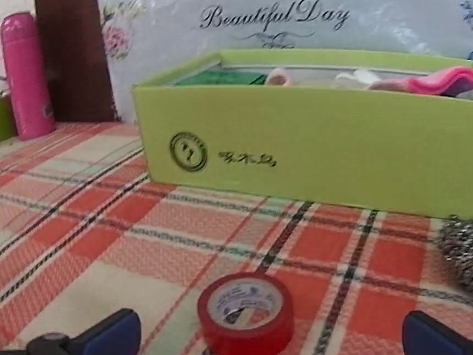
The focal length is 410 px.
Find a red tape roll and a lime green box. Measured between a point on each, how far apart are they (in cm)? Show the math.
Red tape roll: pixel (245, 312), depth ≈ 19.4 cm
Lime green box: pixel (316, 142), depth ≈ 27.9 cm
Offset in the image plane ≈ 10.6 cm
Depth offset = 27.9 - 19.4 = 8.5 cm
Total distance = sqrt(offset in the image plane^2 + depth offset^2) = sqrt(10.6^2 + 8.5^2) = 13.6 cm
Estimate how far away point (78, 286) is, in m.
0.237
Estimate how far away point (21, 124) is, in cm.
53.0
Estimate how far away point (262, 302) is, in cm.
19.5
